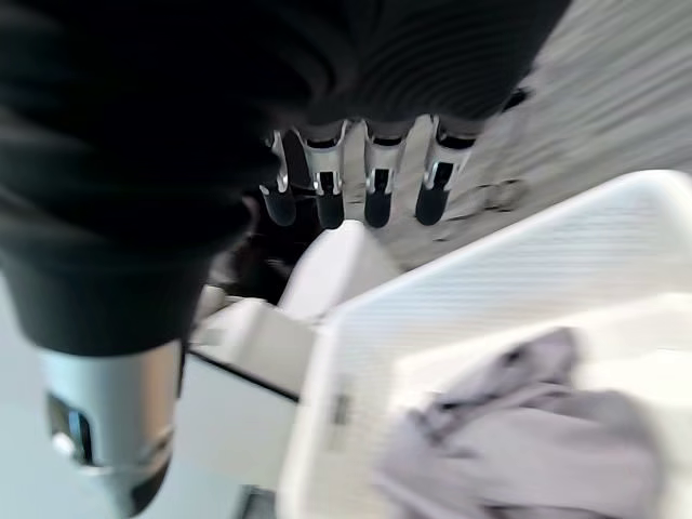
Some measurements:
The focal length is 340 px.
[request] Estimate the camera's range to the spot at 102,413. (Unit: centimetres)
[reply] 13.5
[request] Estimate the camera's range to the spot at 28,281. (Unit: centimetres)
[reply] 11.1
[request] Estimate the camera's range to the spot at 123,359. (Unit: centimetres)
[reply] 12.6
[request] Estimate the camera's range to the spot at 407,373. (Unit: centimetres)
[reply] 47.7
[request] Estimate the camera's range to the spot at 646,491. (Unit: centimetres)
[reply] 22.8
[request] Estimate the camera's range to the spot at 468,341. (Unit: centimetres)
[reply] 43.5
